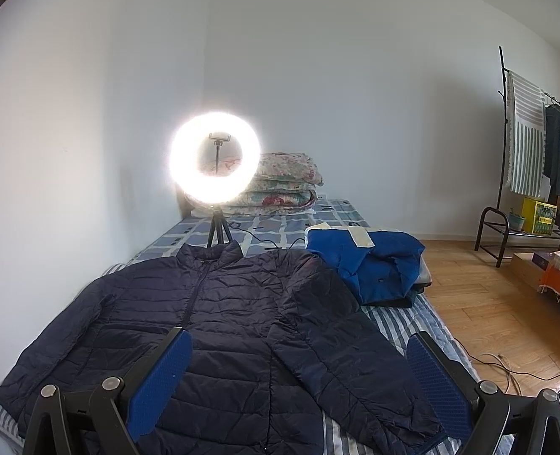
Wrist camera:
> Which would the camera see as farther away: point (394, 363) or point (139, 151)? Reply in plain English.
Of the pair point (394, 363) and point (139, 151), the one farther out is point (139, 151).
> Farther one, point (269, 237) or point (360, 393)? Reply in plain English.
When point (269, 237) and point (360, 393) are compared by camera distance, the farther is point (269, 237).
> Could you work out the distance between point (139, 151) and point (394, 363) in centimeters? Reply in plain English.
As the crow flies, point (139, 151) to point (394, 363) is 100.6 cm.
> the depth at point (467, 306) in centimeters? Reply in plain English.
Point (467, 306) lies at roughly 96.7 cm from the camera.
> Point (508, 359) is how far from point (360, 393) in centimeters? Reply in plain English.
A straight line from point (360, 393) to point (508, 359) would be 85.3 cm long.
> I'd like to know the distance between point (467, 306) and point (223, 90). Measure in centimeters. Reply in plain English.
The Euclidean distance from point (467, 306) to point (223, 90) measures 184.7 cm.
> At what distance from the camera does point (223, 90) appear in centimeters? Reply in plain English.
From the look of it, point (223, 90) is 148.2 cm from the camera.
